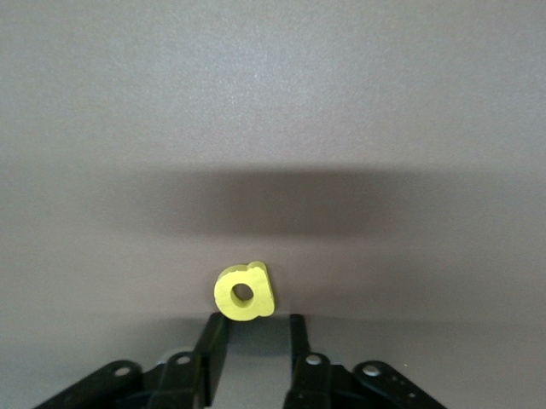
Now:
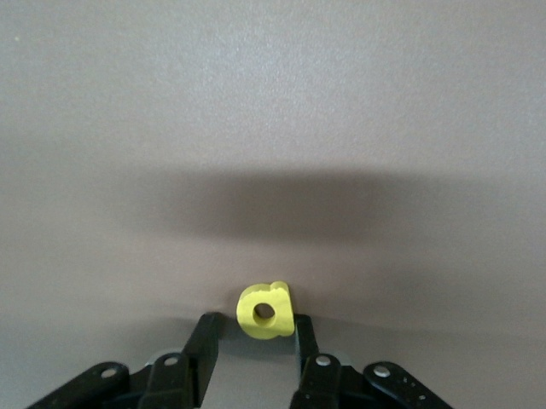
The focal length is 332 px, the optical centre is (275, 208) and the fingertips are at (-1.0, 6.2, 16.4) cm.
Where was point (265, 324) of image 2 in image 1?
[244, 306]
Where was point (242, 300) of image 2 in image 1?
[219, 281]
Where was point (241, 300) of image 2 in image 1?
[218, 282]
